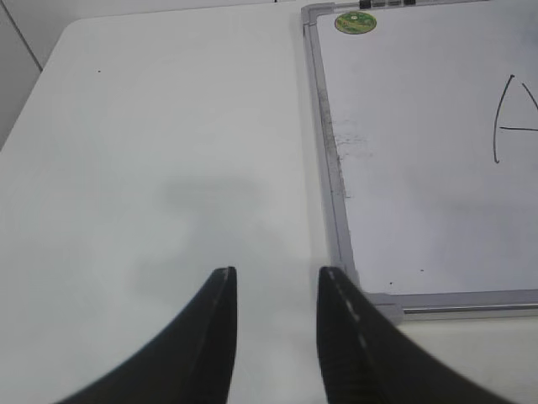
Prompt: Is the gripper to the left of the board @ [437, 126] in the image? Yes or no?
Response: Yes

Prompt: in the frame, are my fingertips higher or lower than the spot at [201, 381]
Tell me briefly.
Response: The fingertips are higher in the frame.

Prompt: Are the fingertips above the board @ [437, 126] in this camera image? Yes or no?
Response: No.

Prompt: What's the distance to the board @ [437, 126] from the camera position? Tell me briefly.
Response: Around 42.8 cm.

